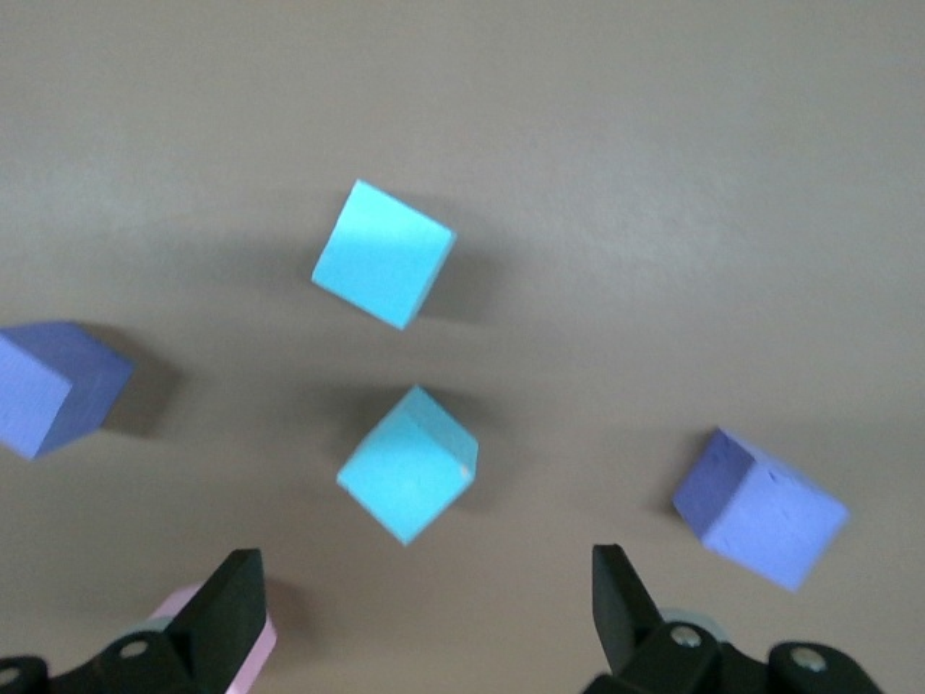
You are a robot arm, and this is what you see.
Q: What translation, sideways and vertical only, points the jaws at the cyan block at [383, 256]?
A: 1.3 inches left; 3.7 inches up
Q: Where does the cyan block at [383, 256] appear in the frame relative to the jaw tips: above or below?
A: above
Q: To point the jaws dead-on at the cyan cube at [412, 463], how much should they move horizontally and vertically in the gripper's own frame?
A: 0.7 inches left; 1.0 inches down
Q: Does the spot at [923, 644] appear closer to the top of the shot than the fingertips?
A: no
